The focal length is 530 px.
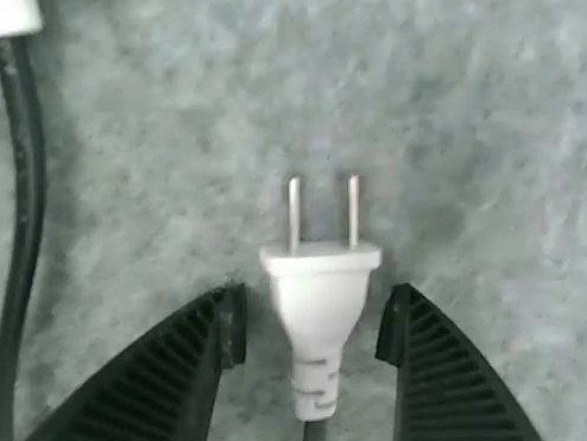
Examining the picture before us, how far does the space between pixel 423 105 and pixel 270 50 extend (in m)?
0.036

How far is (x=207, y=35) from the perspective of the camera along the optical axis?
99 millimetres

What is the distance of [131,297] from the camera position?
11.3 centimetres

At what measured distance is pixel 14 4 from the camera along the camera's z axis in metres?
0.083

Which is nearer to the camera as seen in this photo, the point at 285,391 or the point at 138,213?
the point at 138,213

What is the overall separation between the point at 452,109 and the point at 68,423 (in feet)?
0.317

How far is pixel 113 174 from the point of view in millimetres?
103

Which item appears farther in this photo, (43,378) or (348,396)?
(348,396)

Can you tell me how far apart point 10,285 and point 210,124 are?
4.9 cm

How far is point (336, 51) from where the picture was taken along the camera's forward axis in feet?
0.352

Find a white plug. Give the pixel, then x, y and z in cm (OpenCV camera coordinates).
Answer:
(320,295), at (0.6, 1.6, 11.5)

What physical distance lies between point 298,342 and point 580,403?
104mm

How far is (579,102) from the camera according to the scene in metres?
0.129

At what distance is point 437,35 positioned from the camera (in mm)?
112

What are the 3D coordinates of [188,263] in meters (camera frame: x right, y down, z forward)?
(-0.023, 0.009, 0.114)

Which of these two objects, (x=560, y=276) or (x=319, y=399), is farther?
(x=560, y=276)

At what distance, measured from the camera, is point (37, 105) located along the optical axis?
93 millimetres

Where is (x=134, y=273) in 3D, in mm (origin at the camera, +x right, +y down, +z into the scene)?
(-33, 11, 112)
